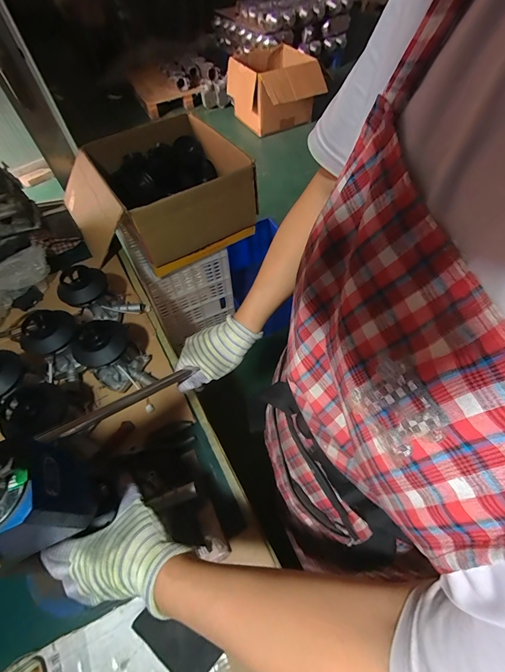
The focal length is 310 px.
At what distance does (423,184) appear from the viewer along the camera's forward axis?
159 millimetres

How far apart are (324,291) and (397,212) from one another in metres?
0.07

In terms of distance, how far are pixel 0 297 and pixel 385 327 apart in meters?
0.94

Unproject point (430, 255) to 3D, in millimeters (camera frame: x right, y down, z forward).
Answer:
(89, -40, 154)

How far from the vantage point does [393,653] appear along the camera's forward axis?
7.30 inches

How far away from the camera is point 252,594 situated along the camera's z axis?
0.25 metres

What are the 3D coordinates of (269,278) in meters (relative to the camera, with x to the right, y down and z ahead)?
(0.024, -0.080, 0.428)

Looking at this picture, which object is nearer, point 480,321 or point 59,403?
point 480,321

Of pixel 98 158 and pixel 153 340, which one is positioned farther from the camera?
pixel 98 158

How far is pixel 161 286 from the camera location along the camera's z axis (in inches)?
43.85

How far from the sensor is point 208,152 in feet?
3.73

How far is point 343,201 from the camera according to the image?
0.20 meters

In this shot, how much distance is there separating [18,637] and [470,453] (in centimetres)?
68.9

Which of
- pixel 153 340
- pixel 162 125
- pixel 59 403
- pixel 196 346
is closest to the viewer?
pixel 196 346

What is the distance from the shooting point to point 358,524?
0.968ft

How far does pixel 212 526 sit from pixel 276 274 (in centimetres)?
43.1

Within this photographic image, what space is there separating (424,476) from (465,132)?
16.4cm

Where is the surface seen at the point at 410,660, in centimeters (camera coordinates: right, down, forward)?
(9.0, 18.6, 17.7)

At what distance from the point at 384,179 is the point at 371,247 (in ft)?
0.12

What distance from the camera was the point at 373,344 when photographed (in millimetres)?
179

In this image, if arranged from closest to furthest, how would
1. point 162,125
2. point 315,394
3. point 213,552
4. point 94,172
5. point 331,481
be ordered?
point 315,394 < point 331,481 < point 213,552 < point 94,172 < point 162,125

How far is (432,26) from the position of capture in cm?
16.5
